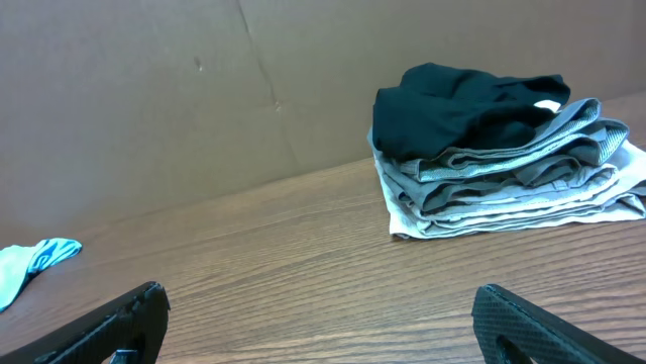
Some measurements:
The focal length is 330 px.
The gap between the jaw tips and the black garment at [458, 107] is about 32.0 cm.
